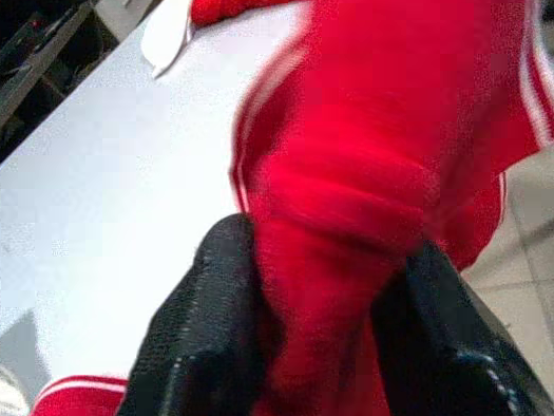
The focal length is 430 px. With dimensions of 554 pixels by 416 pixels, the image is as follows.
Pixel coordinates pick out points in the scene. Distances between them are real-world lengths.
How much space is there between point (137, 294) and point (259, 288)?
299 mm

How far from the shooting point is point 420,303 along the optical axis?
61 mm

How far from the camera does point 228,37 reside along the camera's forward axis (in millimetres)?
579

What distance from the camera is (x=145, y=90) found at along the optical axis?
614 mm

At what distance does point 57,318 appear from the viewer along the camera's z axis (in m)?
0.376

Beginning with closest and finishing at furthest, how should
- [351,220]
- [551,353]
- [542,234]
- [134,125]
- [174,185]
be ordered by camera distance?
1. [351,220]
2. [174,185]
3. [134,125]
4. [551,353]
5. [542,234]

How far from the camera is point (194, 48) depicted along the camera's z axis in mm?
617

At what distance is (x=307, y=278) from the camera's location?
2.42 inches

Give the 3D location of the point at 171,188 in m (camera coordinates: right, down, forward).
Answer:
(-0.099, -0.018, 0.404)

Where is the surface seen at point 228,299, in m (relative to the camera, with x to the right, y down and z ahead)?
(-0.007, 0.013, 0.062)

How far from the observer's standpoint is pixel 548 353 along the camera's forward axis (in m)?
0.838

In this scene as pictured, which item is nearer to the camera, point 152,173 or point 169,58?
point 152,173

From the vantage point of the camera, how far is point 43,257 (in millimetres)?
458

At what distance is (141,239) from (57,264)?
0.392 feet

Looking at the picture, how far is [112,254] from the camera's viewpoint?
39.1cm

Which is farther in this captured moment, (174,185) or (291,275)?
(174,185)

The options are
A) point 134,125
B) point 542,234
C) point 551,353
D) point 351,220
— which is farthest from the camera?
point 542,234

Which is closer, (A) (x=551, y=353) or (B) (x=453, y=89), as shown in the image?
(B) (x=453, y=89)

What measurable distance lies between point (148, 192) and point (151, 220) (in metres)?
0.043

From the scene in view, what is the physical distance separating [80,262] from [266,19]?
0.371 m

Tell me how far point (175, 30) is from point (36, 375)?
20.01 inches

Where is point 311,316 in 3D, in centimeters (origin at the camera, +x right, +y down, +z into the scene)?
(0.5, 1.5, 6.1)

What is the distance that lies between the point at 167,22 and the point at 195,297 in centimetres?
70.2
